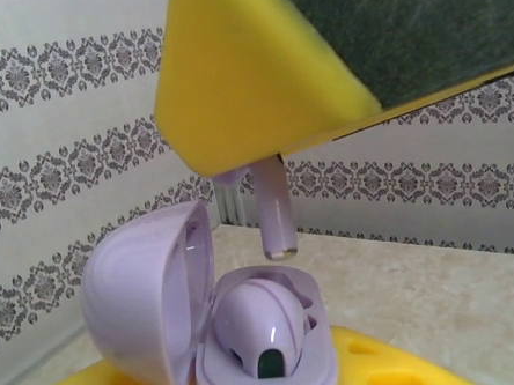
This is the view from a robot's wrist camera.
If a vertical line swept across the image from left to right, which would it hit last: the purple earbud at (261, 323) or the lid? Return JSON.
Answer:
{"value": "the purple earbud"}
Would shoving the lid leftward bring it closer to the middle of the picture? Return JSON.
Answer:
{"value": "no"}
